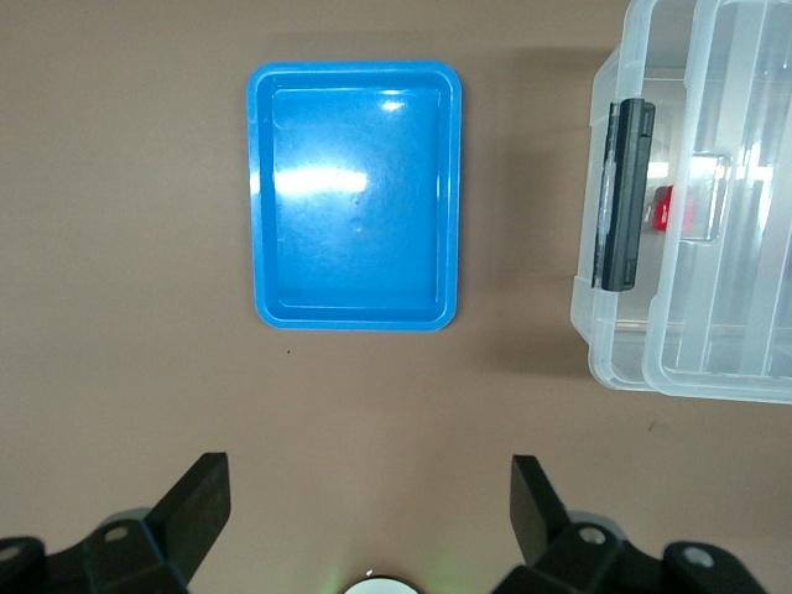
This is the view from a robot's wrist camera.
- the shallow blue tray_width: 10 inches
